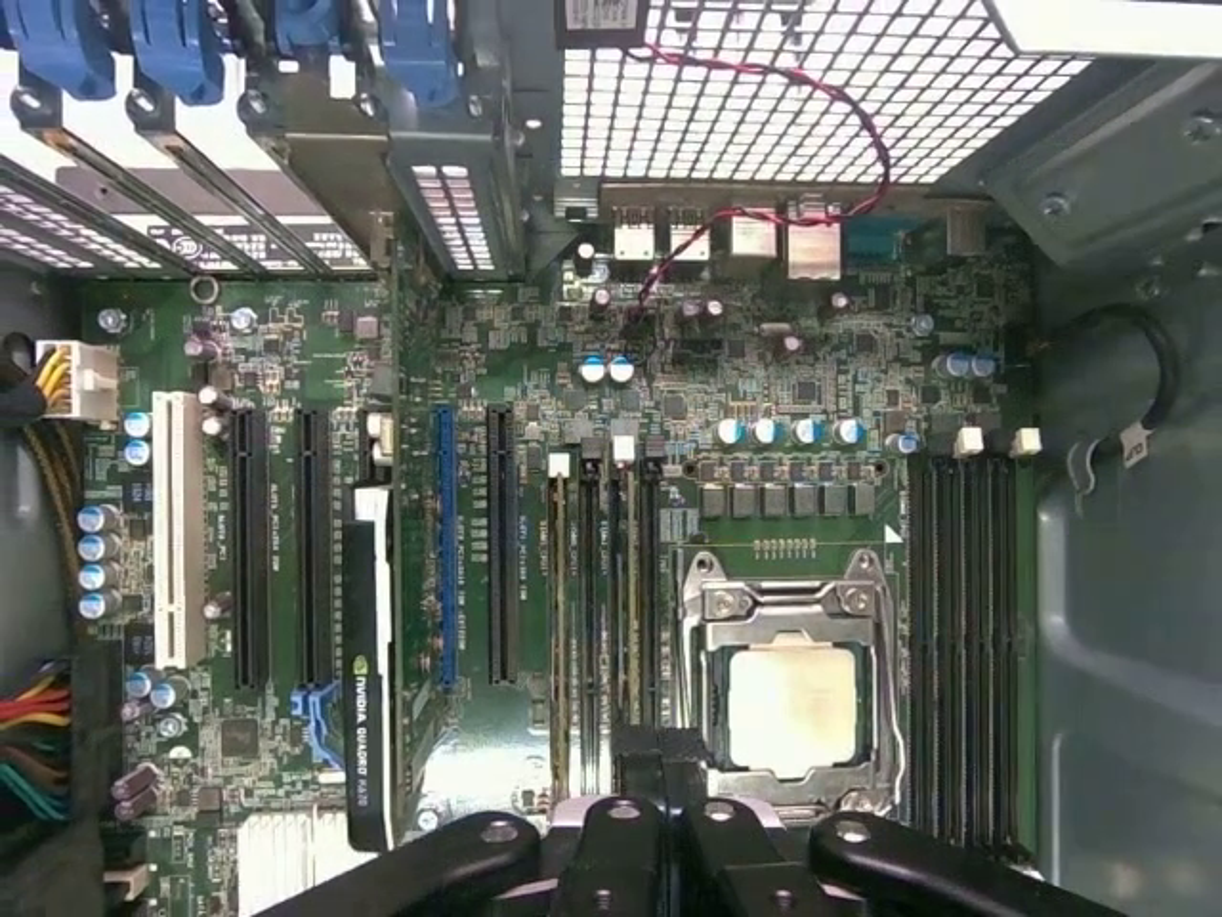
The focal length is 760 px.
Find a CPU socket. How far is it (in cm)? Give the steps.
Pixel: (793, 698)
Edges: (789, 581), (789, 809)
Span in pixels = 809 - 581 = 228 px
True span ≈ 7.7 cm
Depth = focal length × true span / span in pixels = 760 × 7.7 / 228 = 25.7 cm
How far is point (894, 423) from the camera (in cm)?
26.0
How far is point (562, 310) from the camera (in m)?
0.26
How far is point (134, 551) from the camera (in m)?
0.24
